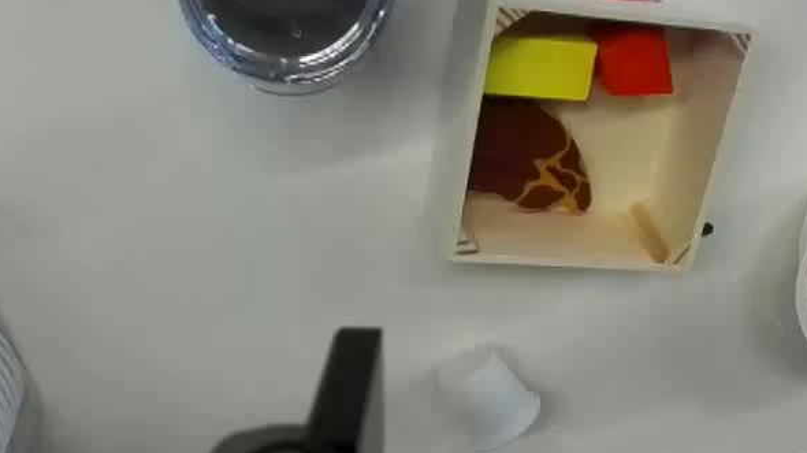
Query: distance camera the small white cup near (487, 396)
Answer in centimeters.
Result: 58.2 cm
Query: How wide do my fingers need to spread to hold the small white cup near (487, 396)? Answer in centimeters.
Result: 5.1 cm
